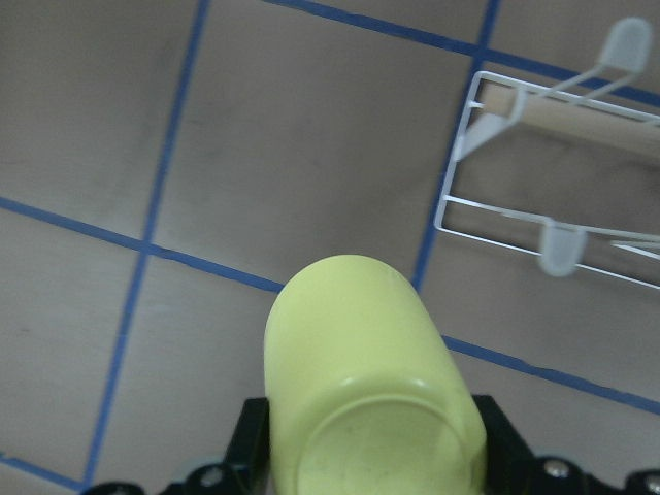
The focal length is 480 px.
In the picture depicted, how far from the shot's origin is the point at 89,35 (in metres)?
0.429

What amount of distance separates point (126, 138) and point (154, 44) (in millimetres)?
86

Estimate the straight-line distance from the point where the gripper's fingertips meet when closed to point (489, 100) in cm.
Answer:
15.8

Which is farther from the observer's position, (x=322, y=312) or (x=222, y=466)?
(x=322, y=312)

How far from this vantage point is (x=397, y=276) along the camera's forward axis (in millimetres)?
184

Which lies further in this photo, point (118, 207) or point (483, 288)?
point (118, 207)

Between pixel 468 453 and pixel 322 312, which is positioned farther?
pixel 322 312

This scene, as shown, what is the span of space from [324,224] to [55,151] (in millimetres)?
258

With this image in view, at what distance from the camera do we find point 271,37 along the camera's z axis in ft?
1.350

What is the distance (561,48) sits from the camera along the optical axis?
1.272 feet

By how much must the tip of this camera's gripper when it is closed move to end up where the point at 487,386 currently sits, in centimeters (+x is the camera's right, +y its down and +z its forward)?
(12.1, 6.1, 24.9)

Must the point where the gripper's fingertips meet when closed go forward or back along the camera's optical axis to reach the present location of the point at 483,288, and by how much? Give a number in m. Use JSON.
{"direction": "forward", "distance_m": 0.245}

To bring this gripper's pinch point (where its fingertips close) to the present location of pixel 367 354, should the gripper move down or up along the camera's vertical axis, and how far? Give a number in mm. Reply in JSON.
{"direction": "up", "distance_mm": 29}

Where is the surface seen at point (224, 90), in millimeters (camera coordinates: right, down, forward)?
(-94, -137, 419)

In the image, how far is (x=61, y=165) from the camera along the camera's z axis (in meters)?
0.440

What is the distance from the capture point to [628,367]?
0.395 meters

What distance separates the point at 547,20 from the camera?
38.8 cm

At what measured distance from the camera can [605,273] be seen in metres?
0.391

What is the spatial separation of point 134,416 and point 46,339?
110mm

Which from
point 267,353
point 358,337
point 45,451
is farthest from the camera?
point 45,451

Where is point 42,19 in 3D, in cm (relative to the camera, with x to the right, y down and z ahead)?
(-26.3, -20.8, 43.3)

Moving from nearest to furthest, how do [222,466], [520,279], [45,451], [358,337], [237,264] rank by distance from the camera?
1. [222,466]
2. [358,337]
3. [520,279]
4. [237,264]
5. [45,451]

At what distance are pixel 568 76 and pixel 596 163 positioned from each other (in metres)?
0.074

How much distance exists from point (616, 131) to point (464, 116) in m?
0.186

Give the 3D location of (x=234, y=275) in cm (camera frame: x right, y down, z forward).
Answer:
(-8.7, 2.5, 42.8)

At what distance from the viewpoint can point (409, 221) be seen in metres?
0.408

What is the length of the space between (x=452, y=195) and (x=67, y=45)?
0.369 meters
